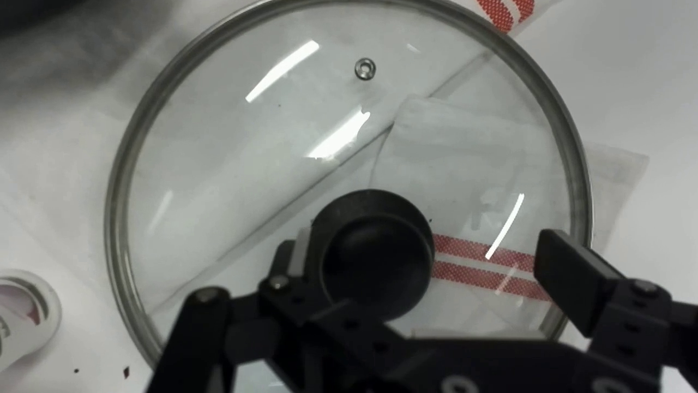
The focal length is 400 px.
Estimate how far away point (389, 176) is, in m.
0.214
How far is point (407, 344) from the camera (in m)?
0.087
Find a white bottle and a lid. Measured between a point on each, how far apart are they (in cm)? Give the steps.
White bottle: pixel (30, 303), depth ≈ 19.1 cm
Lid: pixel (330, 99), depth ≈ 20.5 cm
Difference across the image ≈ 17.5 cm
Depth difference = 20.5 − 19.1 = 1.4 cm
Distance = √(difference across the image² + depth difference²) = √(17.5² + 1.4²) = 17.6 cm
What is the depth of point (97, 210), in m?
0.202
